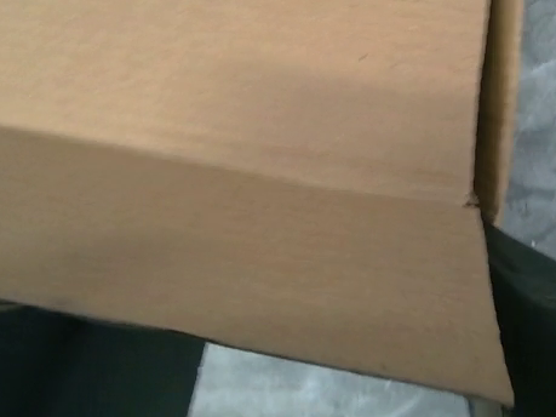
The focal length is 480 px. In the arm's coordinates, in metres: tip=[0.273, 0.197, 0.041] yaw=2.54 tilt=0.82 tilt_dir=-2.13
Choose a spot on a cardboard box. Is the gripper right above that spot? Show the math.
Cardboard box: at (138, 119)
Where the gripper would land: (339, 191)
Offset right in the image ≈ -0.053 m
Offset up in the image ≈ 0.028 m
Image right, in the arm's axes = (cos(yaw), sin(yaw)) = (cos(2.54), sin(2.54)) = (-0.824, 0.566)
Image up, in the arm's axes = (-sin(yaw), cos(yaw)) = (-0.566, -0.824)
Move = offset right · image right + offset up · image up = -0.053 · (-0.824, 0.566) + 0.028 · (-0.566, -0.824) = (0.028, -0.053) m
Target = tip + move = (0.273, 0.197) + (0.028, -0.053) = (0.301, 0.144) m
Length of the move = √(0.028² + (-0.053)²) = 0.060 m
Lined up (within 0.02 m)? 0.060 ≥ 0.02, so no
